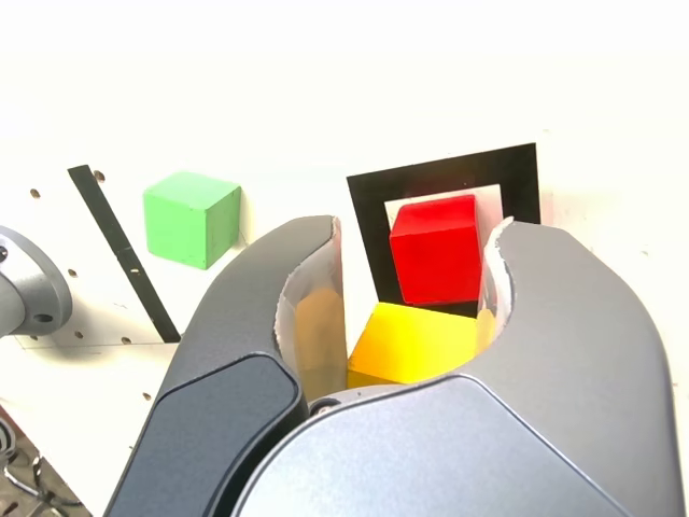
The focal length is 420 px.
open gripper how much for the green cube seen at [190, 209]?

2 in

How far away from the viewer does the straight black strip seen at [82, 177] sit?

11 in

